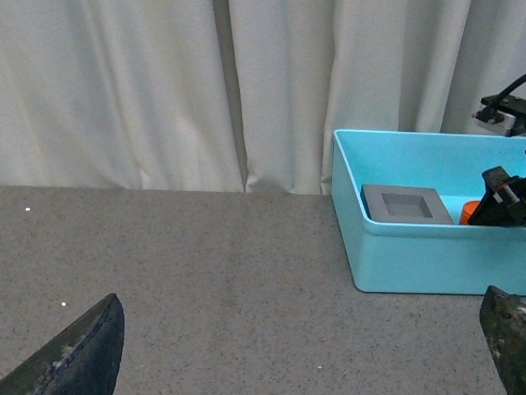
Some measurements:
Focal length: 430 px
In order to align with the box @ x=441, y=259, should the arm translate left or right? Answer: right
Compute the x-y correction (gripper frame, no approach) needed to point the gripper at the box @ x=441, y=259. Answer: right: 18.8 centimeters, down: 19.1 centimeters
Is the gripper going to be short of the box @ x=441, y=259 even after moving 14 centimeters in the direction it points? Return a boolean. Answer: true
